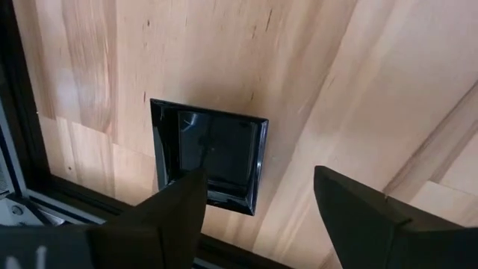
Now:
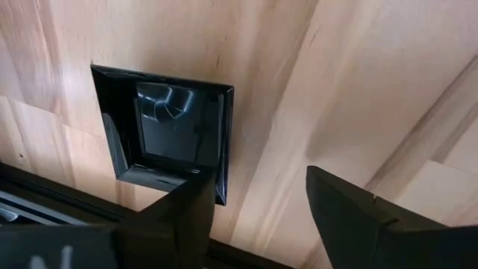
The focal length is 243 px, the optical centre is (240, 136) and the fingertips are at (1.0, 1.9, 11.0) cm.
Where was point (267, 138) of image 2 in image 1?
[290, 159]
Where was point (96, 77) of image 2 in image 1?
[154, 109]
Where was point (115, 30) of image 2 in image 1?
[168, 70]
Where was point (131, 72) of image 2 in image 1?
[181, 104]
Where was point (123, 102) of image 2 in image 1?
[171, 127]
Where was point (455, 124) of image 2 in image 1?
[448, 151]
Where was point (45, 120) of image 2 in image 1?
[96, 139]
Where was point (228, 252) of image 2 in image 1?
[250, 258]
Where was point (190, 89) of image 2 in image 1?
[228, 118]
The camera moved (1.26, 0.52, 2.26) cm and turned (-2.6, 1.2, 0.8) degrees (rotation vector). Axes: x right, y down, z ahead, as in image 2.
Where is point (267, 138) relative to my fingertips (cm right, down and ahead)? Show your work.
Match in image 1: (290, 159)
Lens distortion: small
With the camera's turn undone = (290, 159) rotated by (2.6, -1.2, -0.8) degrees = (285, 147)
Parallax in x = 285 - 267 = 18 px
Pixels from centre = 285 - 240 = 45 px
Depth = (focal length * move right - pixels from centre * move ahead) / parallax = (243 * 1.26 - 45 * 2.26) / 18 = (306.18 - 101.7) / 18 = 204.48 / 18 = 11.4 cm
Right of the camera = (x - centre x) * depth / focal length = (267 - 240) * 11.4 / 243 = 1.3 cm
Down from the camera = (y - centre y) * depth / focal length = (138 - 136) * 11.4 / 243 = 0.1 cm
Offset = (right, down, depth) - fingertips = (1.3, 0.1, 11.4) - (1.0, 1.9, 11.0) = (0.3, -1.8, 0.4) cm
If I closed now, would that point be between the fingertips? maybe
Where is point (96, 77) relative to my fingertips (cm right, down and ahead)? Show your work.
Match in image 1: (154, 109)
Lens distortion: small
With the camera's turn undone = (154, 109) rotated by (2.6, -1.2, -0.8) degrees = (147, 99)
Parallax in x = 147 - 96 = 51 px
Pixels from centre = 147 - 240 = -93 px
Depth = (focal length * move right - pixels from centre * move ahead) / parallax = (243 * 1.26 - (-93) * 2.26) / 51 = (306.18 - (-210.18)) / 51 = 516.36 / 51 = 10.1 cm
Right of the camera = (x - centre x) * depth / focal length = (96 - 240) * 10.1 / 243 = -6.0 cm
Down from the camera = (y - centre y) * depth / focal length = (77 - 136) * 10.1 / 243 = -2.5 cm
Offset = (right, down, depth) - fingertips = (-6.0, -2.5, 10.1) - (1.0, 1.9, 11.0) = (-7.0, -4.4, -0.9) cm
If I closed now, would that point be between the fingertips? no
